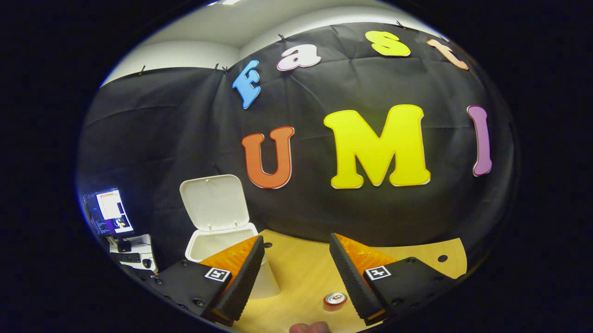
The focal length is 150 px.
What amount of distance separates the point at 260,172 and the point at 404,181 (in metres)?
0.59

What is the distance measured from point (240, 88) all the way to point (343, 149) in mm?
742

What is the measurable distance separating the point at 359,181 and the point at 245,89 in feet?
2.61

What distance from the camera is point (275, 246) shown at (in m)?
0.63

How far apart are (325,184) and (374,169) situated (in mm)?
185

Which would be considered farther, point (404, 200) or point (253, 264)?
point (404, 200)

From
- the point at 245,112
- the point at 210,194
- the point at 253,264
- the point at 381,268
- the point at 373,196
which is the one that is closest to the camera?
the point at 381,268

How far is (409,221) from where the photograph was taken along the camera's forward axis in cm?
40.1

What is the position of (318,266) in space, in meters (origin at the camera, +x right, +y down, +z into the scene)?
(0.086, 0.430, 0.470)

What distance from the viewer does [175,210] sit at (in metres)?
0.78

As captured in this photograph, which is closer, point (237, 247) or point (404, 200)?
point (237, 247)

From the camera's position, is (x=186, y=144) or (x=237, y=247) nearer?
(x=237, y=247)

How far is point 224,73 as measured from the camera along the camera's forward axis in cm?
83.4

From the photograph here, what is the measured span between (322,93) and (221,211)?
592mm

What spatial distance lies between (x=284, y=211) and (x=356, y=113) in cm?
54.3

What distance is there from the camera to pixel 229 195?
1.280ft

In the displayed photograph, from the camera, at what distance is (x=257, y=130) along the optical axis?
0.65 m

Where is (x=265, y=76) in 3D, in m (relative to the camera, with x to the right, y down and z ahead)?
(-0.168, -0.574, 0.624)

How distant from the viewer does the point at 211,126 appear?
2.879 feet

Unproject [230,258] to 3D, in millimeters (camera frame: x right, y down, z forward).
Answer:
(-54, 81, 92)

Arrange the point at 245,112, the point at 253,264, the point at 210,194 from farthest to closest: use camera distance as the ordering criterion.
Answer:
the point at 245,112 → the point at 210,194 → the point at 253,264

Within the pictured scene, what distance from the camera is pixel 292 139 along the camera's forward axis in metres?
0.58

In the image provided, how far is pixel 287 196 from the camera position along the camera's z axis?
0.62 m
